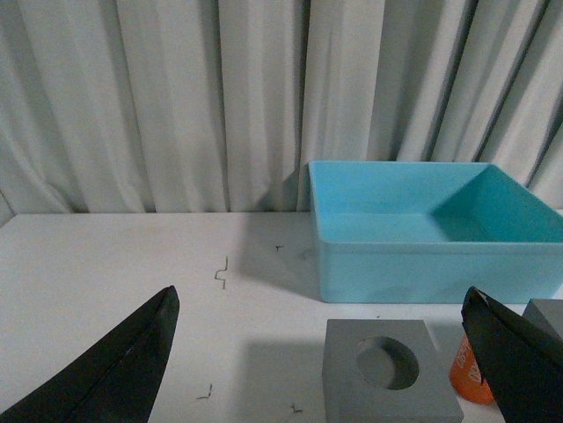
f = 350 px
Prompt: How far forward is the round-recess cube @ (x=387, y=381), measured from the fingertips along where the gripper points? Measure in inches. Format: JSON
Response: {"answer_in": 4.0}

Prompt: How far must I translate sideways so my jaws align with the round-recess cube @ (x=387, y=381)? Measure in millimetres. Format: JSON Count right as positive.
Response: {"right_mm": 78}

